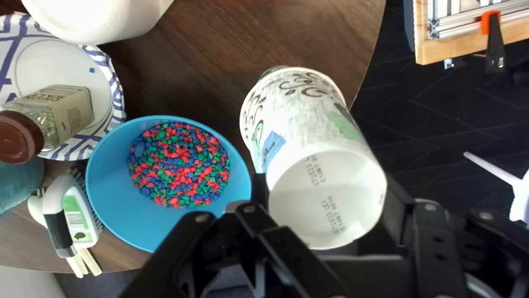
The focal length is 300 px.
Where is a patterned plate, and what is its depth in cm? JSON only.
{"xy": [46, 61], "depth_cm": 32.1}
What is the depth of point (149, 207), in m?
0.384
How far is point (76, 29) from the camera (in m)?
0.225
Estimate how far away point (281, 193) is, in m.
0.150
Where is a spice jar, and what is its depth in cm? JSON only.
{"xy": [44, 117], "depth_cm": 26.9}
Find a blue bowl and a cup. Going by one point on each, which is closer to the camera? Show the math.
Blue bowl: pixel (140, 222), depth ≈ 36.7 cm
Cup: pixel (306, 143), depth ≈ 14.5 cm
Compare the depths: 14.5 < 36.7
Answer: cup
